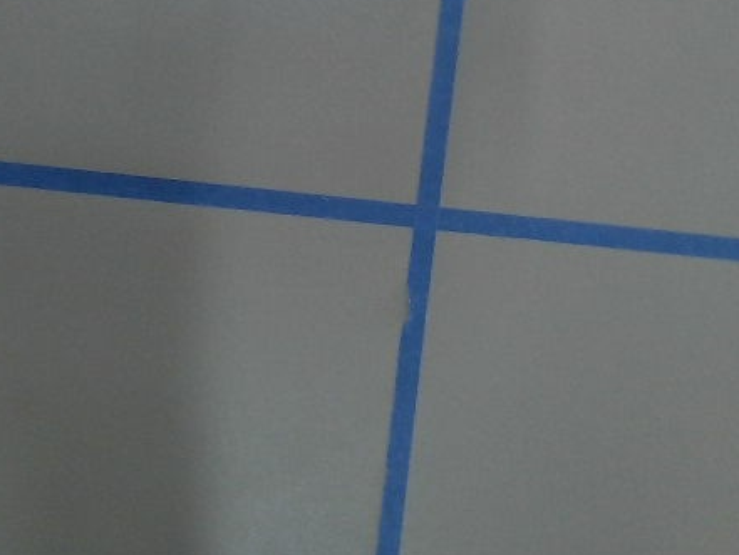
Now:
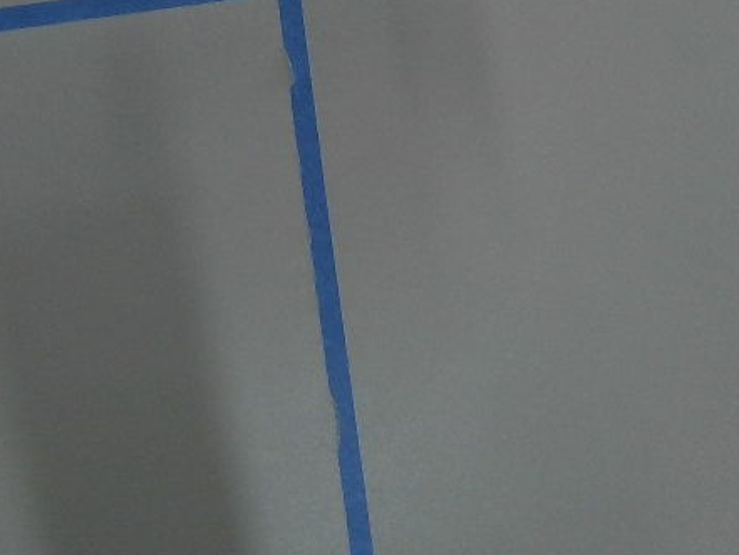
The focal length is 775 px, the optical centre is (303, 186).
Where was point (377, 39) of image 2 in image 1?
[500, 296]
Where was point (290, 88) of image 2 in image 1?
[403, 324]
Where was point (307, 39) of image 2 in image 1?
[431, 280]
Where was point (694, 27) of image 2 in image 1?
out of view
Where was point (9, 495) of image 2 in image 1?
out of view
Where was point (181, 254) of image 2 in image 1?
[254, 464]
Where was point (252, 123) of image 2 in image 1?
[357, 350]
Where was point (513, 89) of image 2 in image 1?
[619, 377]
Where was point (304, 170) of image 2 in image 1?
[396, 408]
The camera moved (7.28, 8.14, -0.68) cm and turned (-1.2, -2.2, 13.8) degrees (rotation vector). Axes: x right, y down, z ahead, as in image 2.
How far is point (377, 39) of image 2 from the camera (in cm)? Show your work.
Match in image 1: (500, 296)
Lens distortion: small
With the camera's turn undone = (500, 296) rotated by (1.2, 2.2, -13.8) degrees = (550, 227)
Disparity in y = 227 - 39 = 188 px
Pixels from centre = 227 - 186 = 41 px
Depth = (focal length * move down - pixels from centre * move ahead) / disparity = (775 * 8.14 - 41 * (-0.68)) / 188 = (6308.5 - (-27.88)) / 188 = 6336.38 / 188 = 33.7 cm
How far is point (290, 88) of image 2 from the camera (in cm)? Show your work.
Match in image 1: (403, 324)
Lens distortion: small
With the camera's turn undone = (403, 324) rotated by (1.2, 2.2, -13.8) degrees = (461, 277)
Disparity in y = 277 - 88 = 189 px
Pixels from centre = 277 - 186 = 91 px
Depth = (focal length * move down - pixels from centre * move ahead) / disparity = (775 * 8.14 - 91 * (-0.68)) / 189 = (6308.5 - (-61.88)) / 189 = 6370.38 / 189 = 33.7 cm
